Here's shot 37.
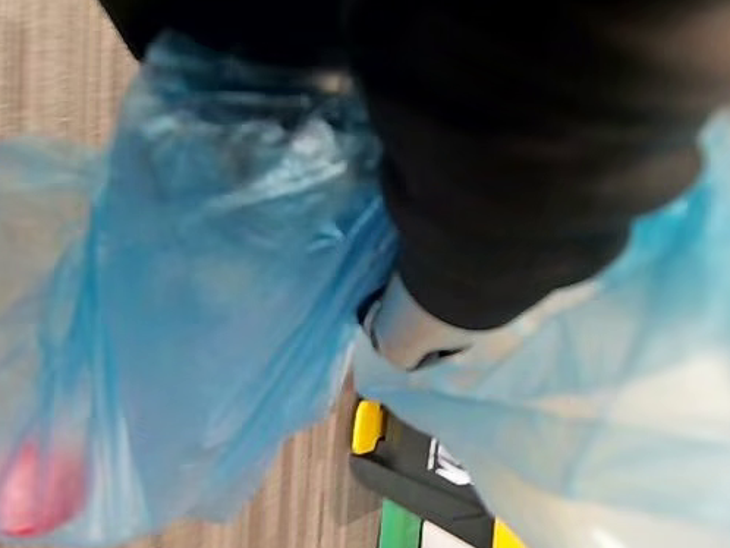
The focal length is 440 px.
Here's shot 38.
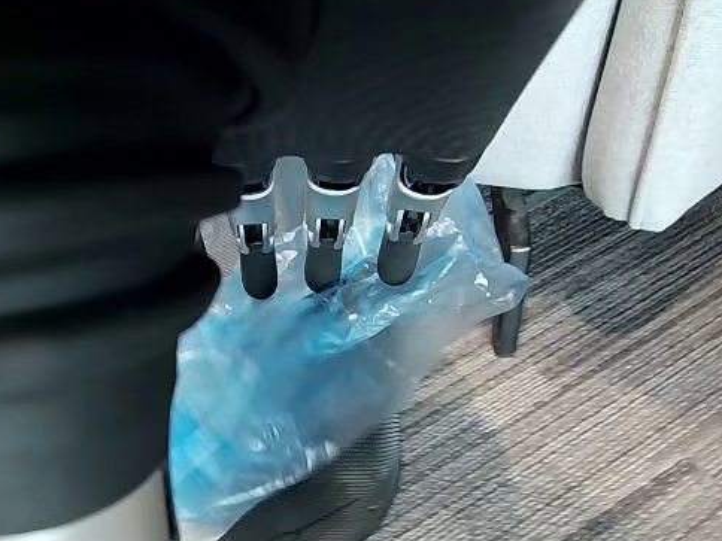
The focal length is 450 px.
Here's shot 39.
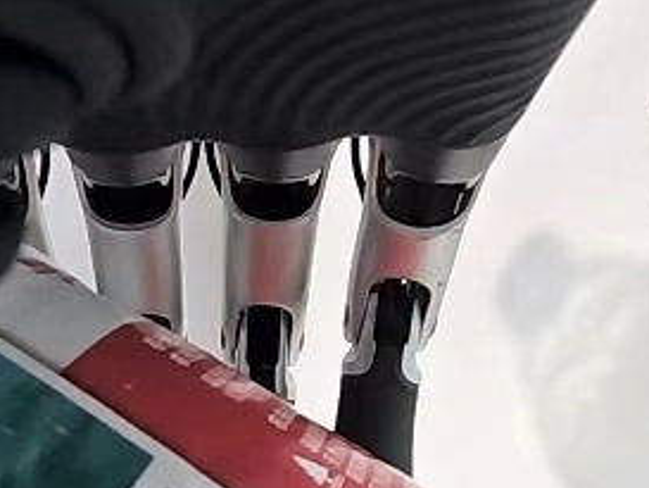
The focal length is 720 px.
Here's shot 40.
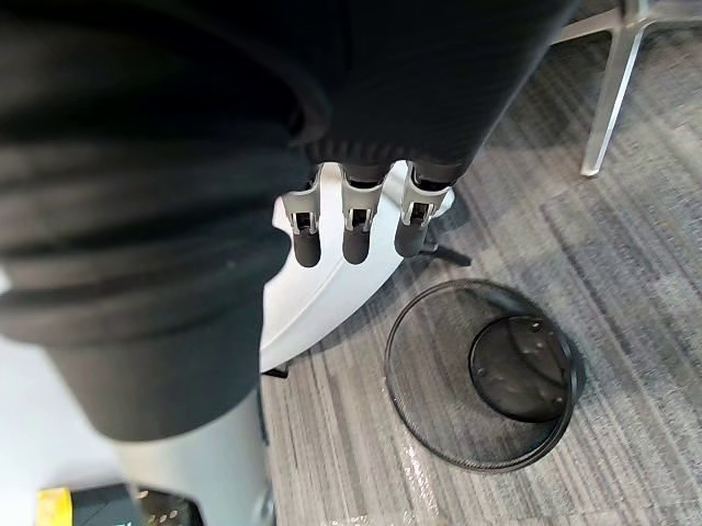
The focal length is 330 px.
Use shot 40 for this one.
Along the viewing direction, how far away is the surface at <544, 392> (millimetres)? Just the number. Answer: 528
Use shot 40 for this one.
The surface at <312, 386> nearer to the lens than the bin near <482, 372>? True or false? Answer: false
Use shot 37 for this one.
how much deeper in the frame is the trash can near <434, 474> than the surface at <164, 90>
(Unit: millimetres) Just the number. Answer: 728
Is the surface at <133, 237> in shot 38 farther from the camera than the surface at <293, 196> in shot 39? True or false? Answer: false
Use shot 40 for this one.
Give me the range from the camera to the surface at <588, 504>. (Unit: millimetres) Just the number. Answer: 481
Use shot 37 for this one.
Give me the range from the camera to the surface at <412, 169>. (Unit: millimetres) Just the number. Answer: 62
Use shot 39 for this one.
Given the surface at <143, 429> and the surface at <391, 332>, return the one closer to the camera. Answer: surface at <143, 429>
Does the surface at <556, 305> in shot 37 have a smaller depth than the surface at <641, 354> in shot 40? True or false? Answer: true
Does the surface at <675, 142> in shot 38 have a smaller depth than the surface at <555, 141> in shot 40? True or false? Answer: true
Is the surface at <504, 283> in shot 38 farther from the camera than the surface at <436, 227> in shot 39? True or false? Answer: true
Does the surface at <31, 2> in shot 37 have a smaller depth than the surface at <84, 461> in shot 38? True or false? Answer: false
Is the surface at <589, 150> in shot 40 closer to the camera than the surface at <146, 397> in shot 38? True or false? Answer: false
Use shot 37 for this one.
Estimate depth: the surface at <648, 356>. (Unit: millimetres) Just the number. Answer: 116
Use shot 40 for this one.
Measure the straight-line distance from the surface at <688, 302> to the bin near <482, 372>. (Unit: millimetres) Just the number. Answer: 299
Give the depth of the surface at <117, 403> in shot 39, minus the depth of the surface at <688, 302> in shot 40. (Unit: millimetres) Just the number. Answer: -358
